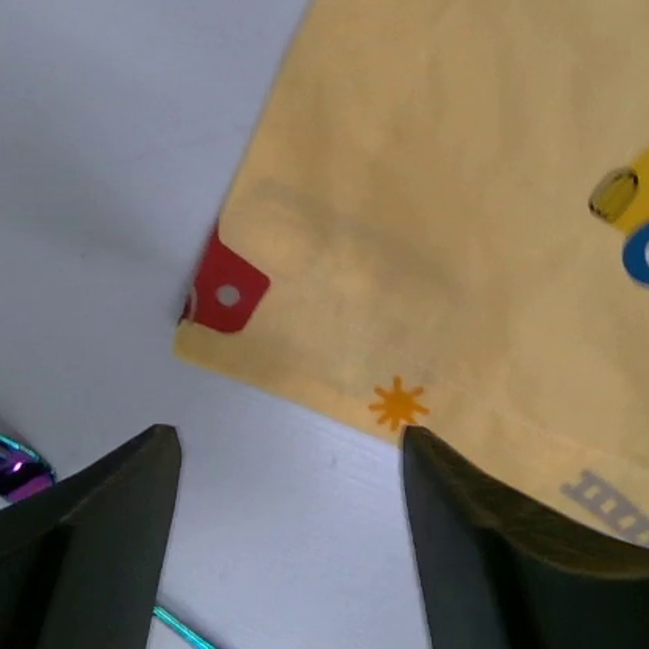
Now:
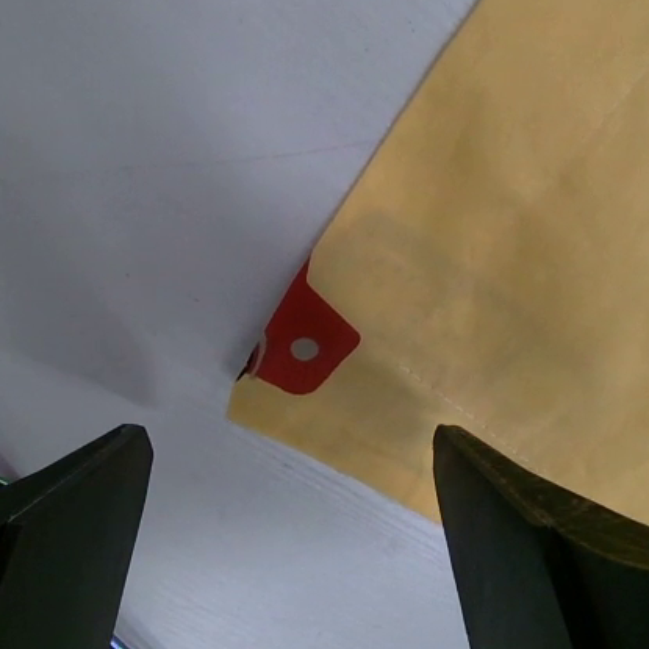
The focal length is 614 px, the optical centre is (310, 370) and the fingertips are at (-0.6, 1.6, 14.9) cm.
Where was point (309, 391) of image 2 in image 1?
[237, 329]
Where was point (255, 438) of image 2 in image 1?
[199, 372]
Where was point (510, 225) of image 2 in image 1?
[364, 174]
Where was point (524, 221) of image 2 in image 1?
[373, 168]
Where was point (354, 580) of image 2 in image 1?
[306, 494]
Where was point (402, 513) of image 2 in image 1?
[334, 427]
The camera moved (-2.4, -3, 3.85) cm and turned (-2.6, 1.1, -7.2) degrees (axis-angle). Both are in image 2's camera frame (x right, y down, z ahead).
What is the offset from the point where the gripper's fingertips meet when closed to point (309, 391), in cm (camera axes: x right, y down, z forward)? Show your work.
Match in image 1: (237, 329)
Lens distortion: small
Without the rotation = (237, 329) rotated by (2.6, -1.1, 7.2) degrees = (232, 291)
Parallax in y = 291 - 391 = -100 px
Pixels from centre = 291 - 370 = -79 px
Depth = (focal length × move down - pixels from centre × move ahead) / parallax = (614 × (-3) - (-79) × 3.85) / (-100) = (-1842 - (-304.15)) / (-100) = -1537.85 / (-100) = 15.4 cm
Right of the camera = (x - centre x) × depth / focal length = (309 - 310) × 15.4 / 614 = 0.0 cm
Down from the camera = (y - centre y) × depth / focal length = (391 - 370) × 15.4 / 614 = 0.5 cm
Offset = (right, down, depth) - fingertips = (0.0, 0.5, 15.4) - (-0.6, 1.6, 14.9) = (0.6, -1.1, 0.5) cm
If I closed now, would that point be between the fingertips? maybe
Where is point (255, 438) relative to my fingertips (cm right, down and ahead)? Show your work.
Match in image 1: (199, 372)
Lens distortion: small
Without the rotation = (199, 372) rotated by (2.6, -1.1, 7.2) degrees = (189, 329)
Parallax in y = 329 - 438 = -109 px
Pixels from centre = 329 - 370 = -41 px
Depth = (focal length × move down - pixels from centre × move ahead) / parallax = (614 × (-3) - (-41) × 3.85) / (-109) = (-1842 - (-157.85)) / (-109) = -1684.15 / (-109) = 15.5 cm
Right of the camera = (x - centre x) × depth / focal length = (255 - 310) × 15.5 / 614 = -1.4 cm
Down from the camera = (y - centre y) × depth / focal length = (438 - 370) × 15.5 / 614 = 1.7 cm
Offset = (right, down, depth) - fingertips = (-1.4, 1.7, 15.5) - (-0.6, 1.6, 14.9) = (-0.8, 0.1, 0.6) cm
If I closed now, would that point be between the fingertips? yes
